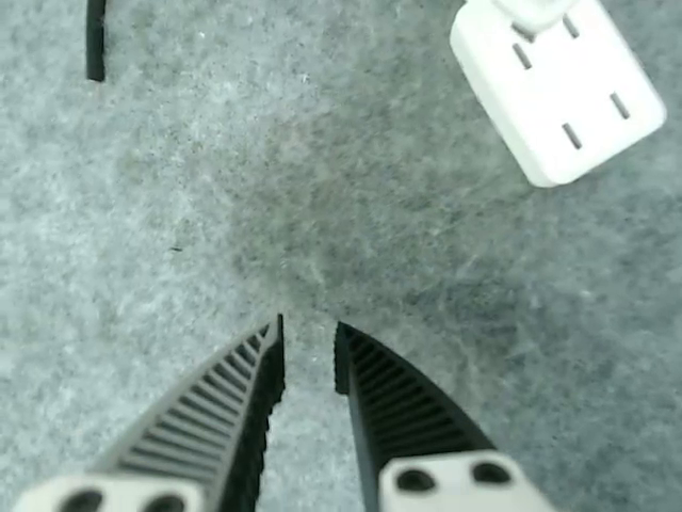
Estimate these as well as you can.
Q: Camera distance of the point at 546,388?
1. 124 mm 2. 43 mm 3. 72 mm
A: 1.
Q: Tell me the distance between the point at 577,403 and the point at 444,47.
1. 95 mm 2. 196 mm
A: 1.
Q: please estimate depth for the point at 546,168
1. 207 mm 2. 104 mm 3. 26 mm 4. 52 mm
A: 2.
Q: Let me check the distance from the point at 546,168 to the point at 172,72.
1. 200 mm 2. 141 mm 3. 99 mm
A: 3.
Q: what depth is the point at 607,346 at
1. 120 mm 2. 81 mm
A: 1.
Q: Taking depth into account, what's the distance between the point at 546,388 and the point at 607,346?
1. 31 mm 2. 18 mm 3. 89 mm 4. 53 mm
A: 2.
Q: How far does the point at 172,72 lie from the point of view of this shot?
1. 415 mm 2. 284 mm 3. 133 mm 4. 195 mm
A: 3.
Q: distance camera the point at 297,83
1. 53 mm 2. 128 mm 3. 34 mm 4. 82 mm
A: 2.
